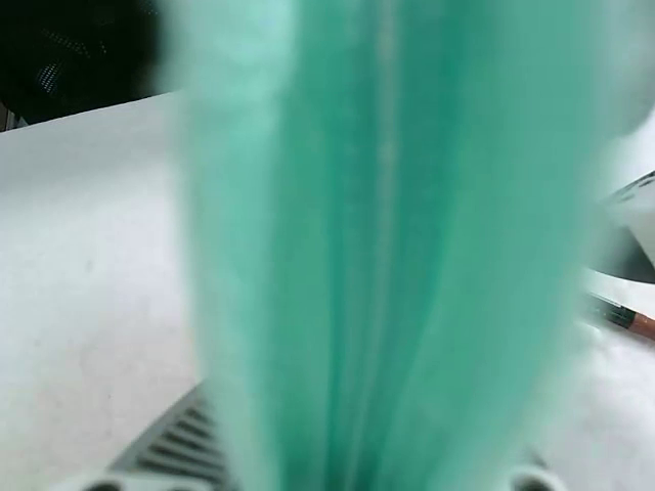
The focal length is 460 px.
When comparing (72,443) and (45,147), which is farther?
(45,147)

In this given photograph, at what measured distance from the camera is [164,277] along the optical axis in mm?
285

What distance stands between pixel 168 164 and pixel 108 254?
0.296ft

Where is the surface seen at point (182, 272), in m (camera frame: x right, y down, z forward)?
(-0.090, 0.015, 0.286)

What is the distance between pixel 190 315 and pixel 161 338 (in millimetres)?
20

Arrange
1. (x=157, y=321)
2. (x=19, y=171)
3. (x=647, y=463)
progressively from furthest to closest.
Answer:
(x=19, y=171), (x=157, y=321), (x=647, y=463)

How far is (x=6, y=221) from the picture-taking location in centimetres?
33.4

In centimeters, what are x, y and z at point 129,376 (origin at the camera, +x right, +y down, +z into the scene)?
(-10.4, 6.7, 24.3)

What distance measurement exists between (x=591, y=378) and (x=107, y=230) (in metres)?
0.301

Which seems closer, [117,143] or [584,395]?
[584,395]

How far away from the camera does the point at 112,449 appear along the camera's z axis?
0.219m

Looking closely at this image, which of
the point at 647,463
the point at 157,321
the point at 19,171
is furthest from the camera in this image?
the point at 19,171

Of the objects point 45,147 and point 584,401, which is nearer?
point 584,401

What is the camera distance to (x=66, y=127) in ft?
1.308

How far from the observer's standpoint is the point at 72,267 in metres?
0.298

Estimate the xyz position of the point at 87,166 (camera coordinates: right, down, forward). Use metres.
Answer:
(-0.188, -0.064, 0.364)

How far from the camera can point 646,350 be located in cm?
22.6

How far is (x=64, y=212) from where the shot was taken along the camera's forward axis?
1.093ft

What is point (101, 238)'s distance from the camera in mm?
311

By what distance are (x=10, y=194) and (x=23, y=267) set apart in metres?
0.084

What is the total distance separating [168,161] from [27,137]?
0.140m

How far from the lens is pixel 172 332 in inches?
10.18

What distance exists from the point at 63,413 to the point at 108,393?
0.91 inches
